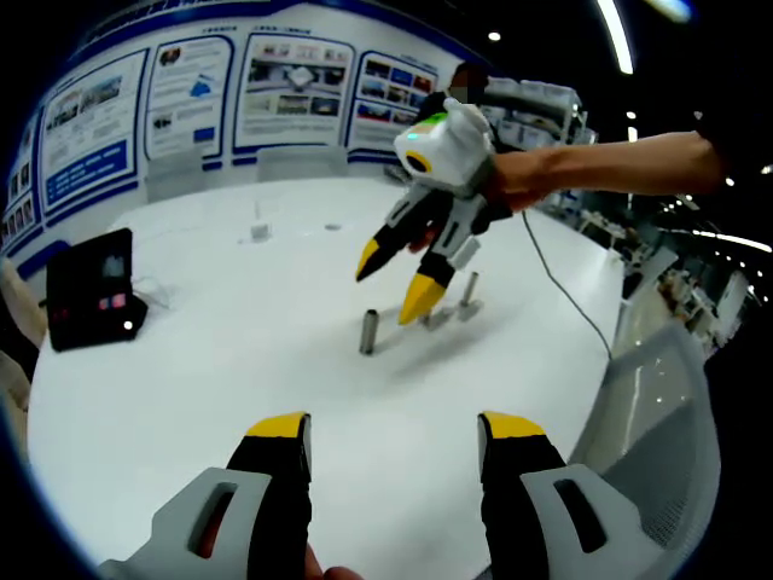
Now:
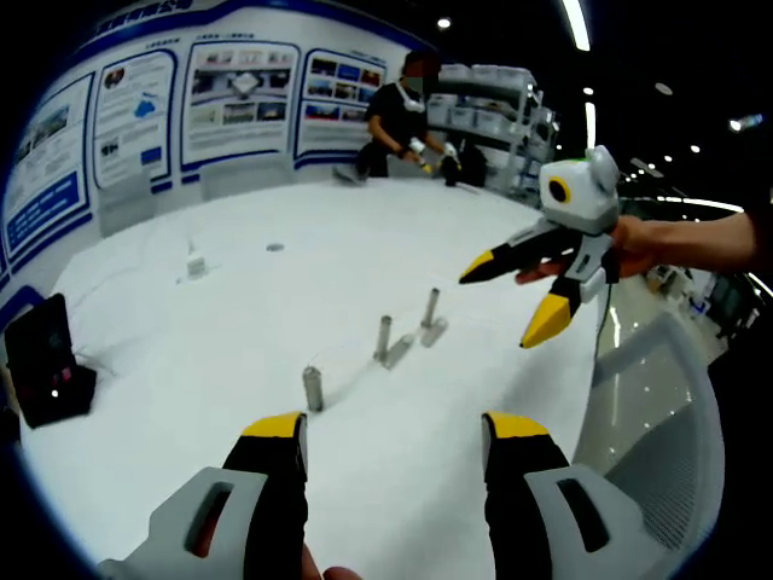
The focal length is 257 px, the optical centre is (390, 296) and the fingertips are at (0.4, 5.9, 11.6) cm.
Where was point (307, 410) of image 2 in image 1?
[358, 352]
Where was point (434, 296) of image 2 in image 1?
[473, 279]
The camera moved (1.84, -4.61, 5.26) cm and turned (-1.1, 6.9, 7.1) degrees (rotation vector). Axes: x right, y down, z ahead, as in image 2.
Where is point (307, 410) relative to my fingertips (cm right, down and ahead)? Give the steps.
Match in image 1: (358, 352)
Lens distortion: too large to triangulate
Estimated depth ≈ 21.8 cm
Right of the camera ≈ -7.9 cm
Down from the camera ≈ 10.9 cm
From the fingertips = (right, down, depth) − fingertips = (-7.9, 10.9, 21.8) − (0.4, 5.9, 11.6) = (-8.3, 5.0, 10.2) cm
Would closing now pinch that exact spot? no
